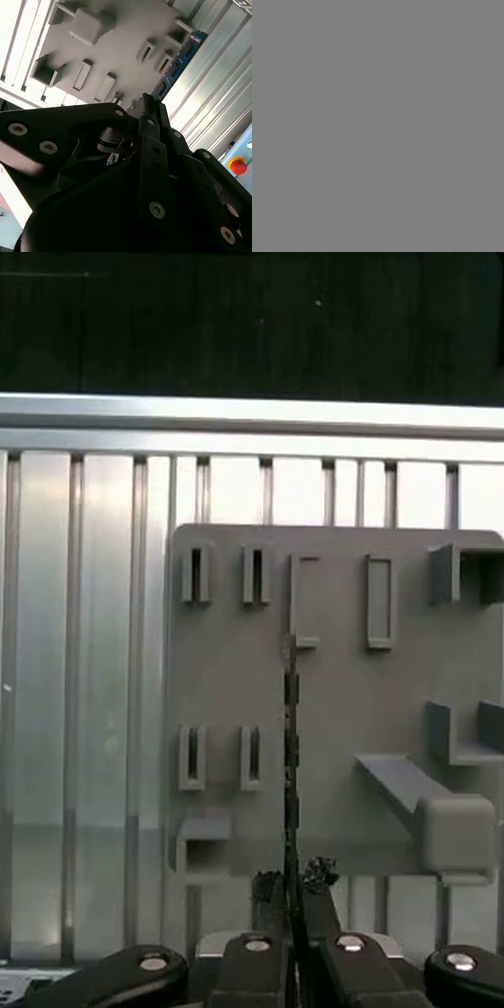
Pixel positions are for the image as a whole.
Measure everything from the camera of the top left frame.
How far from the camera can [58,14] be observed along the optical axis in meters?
0.304

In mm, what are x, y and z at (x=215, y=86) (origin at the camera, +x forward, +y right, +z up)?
(377, 166, 75)

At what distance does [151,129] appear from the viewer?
11.9 centimetres

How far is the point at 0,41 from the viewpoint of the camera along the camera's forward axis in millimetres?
363

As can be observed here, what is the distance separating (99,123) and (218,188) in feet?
0.233

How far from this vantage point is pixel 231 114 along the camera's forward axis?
405mm

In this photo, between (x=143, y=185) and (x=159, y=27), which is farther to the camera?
(x=159, y=27)

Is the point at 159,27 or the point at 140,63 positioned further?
the point at 140,63

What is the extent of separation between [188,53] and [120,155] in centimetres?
9.0

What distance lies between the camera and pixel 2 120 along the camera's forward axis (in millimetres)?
78

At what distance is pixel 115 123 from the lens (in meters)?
0.111

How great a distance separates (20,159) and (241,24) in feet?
1.246

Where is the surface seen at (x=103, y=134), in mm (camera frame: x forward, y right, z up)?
(113, -12, -5)

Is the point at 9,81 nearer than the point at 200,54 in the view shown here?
No

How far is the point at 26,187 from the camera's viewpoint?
0.071 meters

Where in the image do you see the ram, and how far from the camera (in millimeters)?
[180,59], 153 millimeters

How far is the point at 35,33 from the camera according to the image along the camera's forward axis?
1.158 feet

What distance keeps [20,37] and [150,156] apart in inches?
14.43
